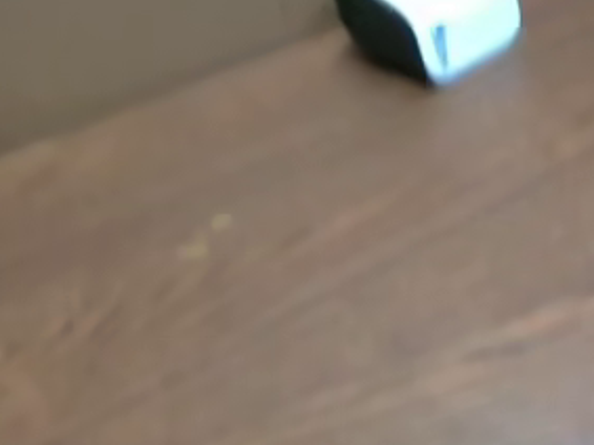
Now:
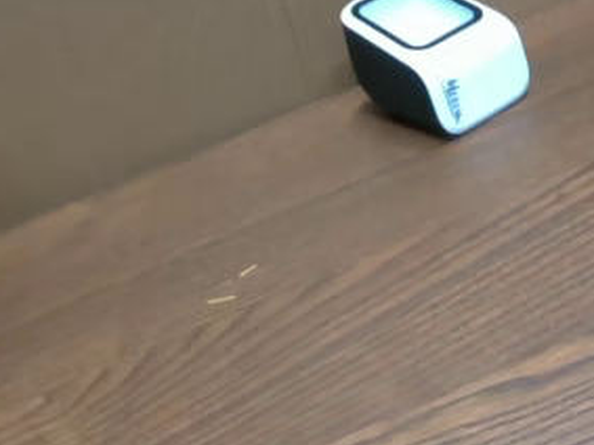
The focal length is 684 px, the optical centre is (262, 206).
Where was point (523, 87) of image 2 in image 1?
[514, 33]
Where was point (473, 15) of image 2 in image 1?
out of view
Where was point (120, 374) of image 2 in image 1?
[86, 326]
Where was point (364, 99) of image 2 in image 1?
[347, 42]
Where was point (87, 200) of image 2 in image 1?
[52, 140]
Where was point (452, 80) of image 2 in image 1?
[441, 25]
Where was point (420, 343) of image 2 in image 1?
[402, 302]
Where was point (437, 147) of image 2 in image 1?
[423, 96]
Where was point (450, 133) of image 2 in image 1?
[436, 81]
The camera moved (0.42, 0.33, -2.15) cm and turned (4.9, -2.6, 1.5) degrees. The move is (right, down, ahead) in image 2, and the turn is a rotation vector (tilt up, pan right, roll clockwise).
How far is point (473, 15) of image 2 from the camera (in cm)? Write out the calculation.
In image 1: out of view, so can't triangulate
Depth ≈ 49.7 cm
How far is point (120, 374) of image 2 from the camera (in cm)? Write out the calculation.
In image 1: (86, 326)
Lens distortion: small
With the camera's turn undone = (86, 326) rotated by (-4.9, 2.6, -1.5) degrees = (120, 390)
Parallax in y = 390 - 374 = 16 px
Pixels from centre = 390 - 206 = 184 px
Depth = (focal length × move down - pixels from centre × move ahead) / parallax = (684 × 0.33 - 184 × (-2.15)) / 16 = (225.72 - (-395.6)) / 16 = 621.32 / 16 = 38.8 cm
